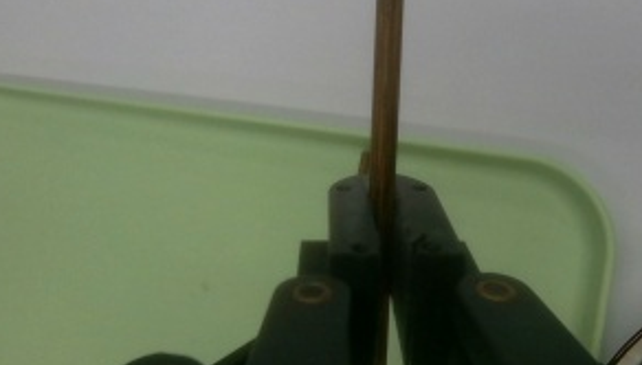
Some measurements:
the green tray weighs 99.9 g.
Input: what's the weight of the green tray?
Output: the green tray weighs 99.9 g.
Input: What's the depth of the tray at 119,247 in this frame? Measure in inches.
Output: 10.2 inches
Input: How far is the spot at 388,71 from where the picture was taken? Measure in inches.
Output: 3.6 inches
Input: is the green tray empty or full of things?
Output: the part of the green tray in view looks empty.
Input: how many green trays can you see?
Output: there's one green tray.
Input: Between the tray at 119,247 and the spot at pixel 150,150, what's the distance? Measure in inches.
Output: 2.1 inches
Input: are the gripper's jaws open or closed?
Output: the gripper is closed around a thin brown stick.
